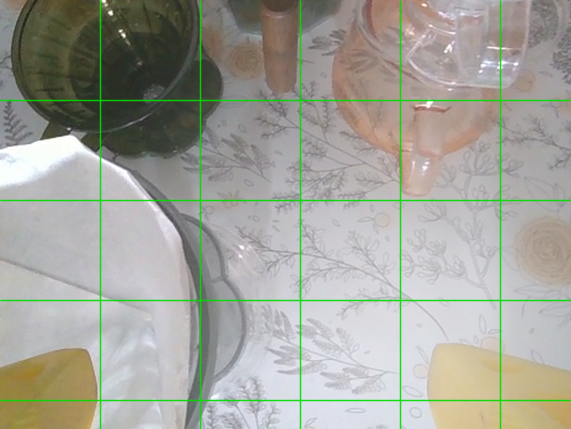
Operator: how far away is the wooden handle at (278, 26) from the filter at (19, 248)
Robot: 15.8 cm
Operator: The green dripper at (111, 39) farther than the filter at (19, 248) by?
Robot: 14.6 cm
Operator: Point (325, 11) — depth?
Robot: 31.2 cm
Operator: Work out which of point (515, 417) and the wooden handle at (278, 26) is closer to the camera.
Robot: point (515, 417)
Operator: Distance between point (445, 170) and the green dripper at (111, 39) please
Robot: 22.5 cm
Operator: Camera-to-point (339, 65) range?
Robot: 30.7 cm
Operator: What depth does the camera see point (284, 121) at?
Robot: 31.4 cm
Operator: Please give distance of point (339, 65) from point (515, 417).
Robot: 26.8 cm
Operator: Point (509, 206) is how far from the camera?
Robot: 29.5 cm
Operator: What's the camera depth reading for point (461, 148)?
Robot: 30.3 cm
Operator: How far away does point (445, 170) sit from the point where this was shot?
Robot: 30.1 cm
